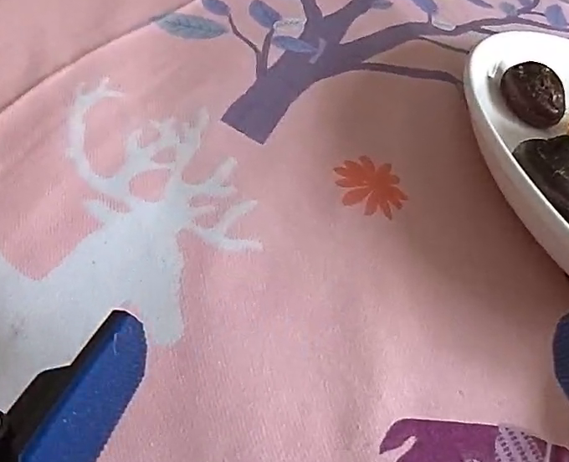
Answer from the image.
point (126, 433) depth from viewpoint: 14 centimeters.
point (387, 419) depth from viewpoint: 15 centimeters.
point (226, 147) depth from viewpoint: 22 centimeters.
